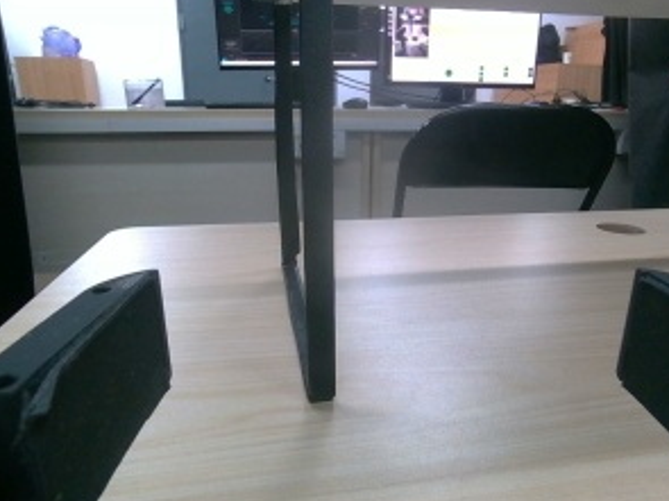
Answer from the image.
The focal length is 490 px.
Straight-line distance, the spot at pixel (191, 123) to the spot at pixel (100, 363)? Answer in centimetres. Just the number.
=> 150.6
If I'm looking through this camera, how far away is the spot at pixel (191, 123)? Answer in centimetres. Just the number.
=> 146.6
How far off is the spot at pixel (486, 449) from whoever took this picture? Answer in centimetres. Just the number.
=> 19.8
is the spot at pixel (100, 363) nearer to camera compared to the spot at pixel (51, 21)
(Y/N)
=> Y
